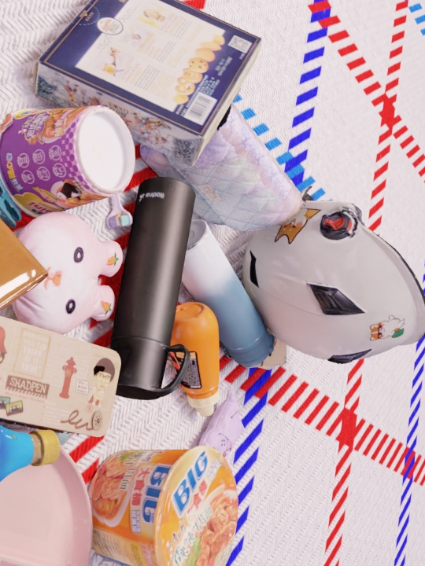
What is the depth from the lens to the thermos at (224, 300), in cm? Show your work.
Edges: (189, 231), (264, 363)
Real size across the line of sight ~ 19.4 cm
Size in pixels = sqrt((264 - 189)**2 + (363 - 231)**2) = 152 px
Focal length ~ 720 px
Depth = focal length * real size / size in pixels = 720 * 19.4 / 152 = 91.9 cm
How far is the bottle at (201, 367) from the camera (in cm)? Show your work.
Edges: (200, 302), (200, 415)
Real size across the line of sight ~ 13.9 cm
Size in pixels = 415 - 302 = 113 px
Depth = focal length * real size / size in pixels = 720 * 13.9 / 113 = 88.6 cm
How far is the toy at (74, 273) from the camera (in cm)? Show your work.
Edges: (65, 212), (65, 333)
Real size across the line of sight ~ 12.3 cm
Size in pixels = 333 - 212 = 121 px
Depth = focal length * real size / size in pixels = 720 * 12.3 / 121 = 73.2 cm
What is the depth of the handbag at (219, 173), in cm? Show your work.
Edges: (140, 146), (302, 202)
Real size across the line of sight ~ 20.7 cm
Size in pixels = sqrt((302 - 140)**2 + (202 - 146)**2) = 171 px
Depth = focal length * real size / size in pixels = 720 * 20.7 / 171 = 87.2 cm
